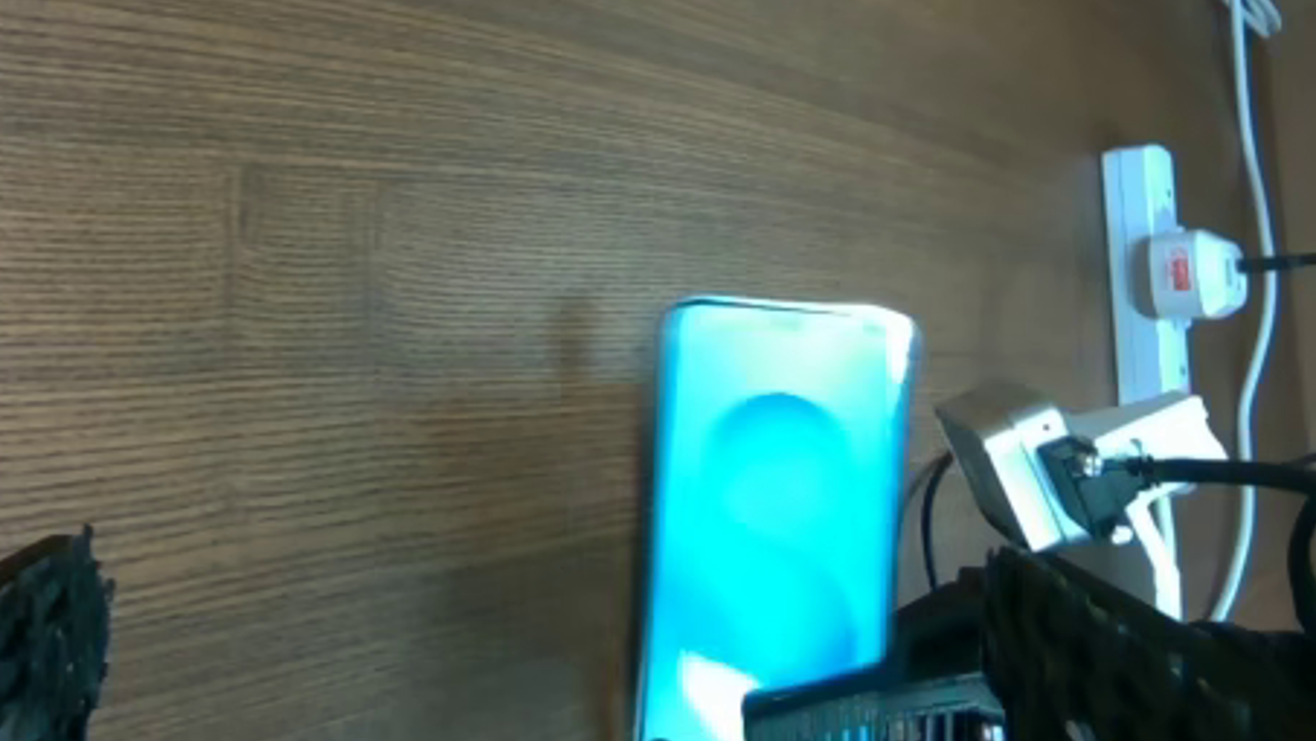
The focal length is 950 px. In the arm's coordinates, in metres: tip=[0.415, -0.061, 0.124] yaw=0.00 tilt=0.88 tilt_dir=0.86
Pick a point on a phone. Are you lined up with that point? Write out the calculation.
Phone: at (782, 373)
Where the gripper would land, going straight down: (153, 493)
Error right in the image ≈ 0.146 m
Error up in the image ≈ 0.030 m
Image right, in the arm's axes = (cos(yaw), sin(yaw)) = (cos(0.00), sin(0.00)) = (1.000, 0.000)
Image up, in the arm's axes = (-sin(yaw), cos(yaw)) = (0.000, 1.000)
Move = error right · image right + error up · image up = 0.146 · (1.000, 0.000) + 0.030 · (0.000, 1.000) = (0.146, 0.030) m
Goal = tip + move = (0.415, -0.061) + (0.146, 0.030) = (0.561, -0.031) m
Length of the move = √(0.146² + 0.030²) = 0.149 m
Lined up (within 0.02 m)? 0.149 ≥ 0.02, so no
